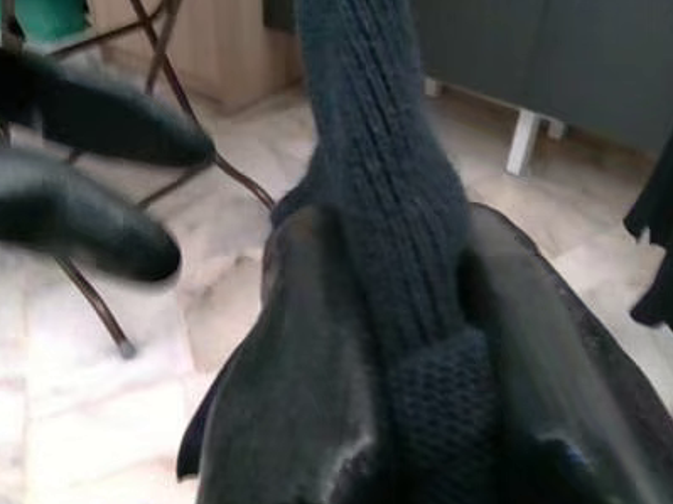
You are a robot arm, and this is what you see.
[request] What's the z-distance of point (660, 194) from the camera, in cm? A rough figure will do.
[reply] 108 centimetres
[request] Report the depth value at point (191, 317). In cm, please. A rough figure will do.
[reply] 125 centimetres
[request] What distance is point (0, 383) from the camera at, in cm? A rough figure will do.
[reply] 112 centimetres
[request] What's the spatial distance between point (660, 194) and point (390, 246), in cm? A rough figure will do.
[reply] 113 centimetres
[request] Depth of point (0, 159) from the viewer, in cm? A rough figure will do.
[reply] 16 centimetres
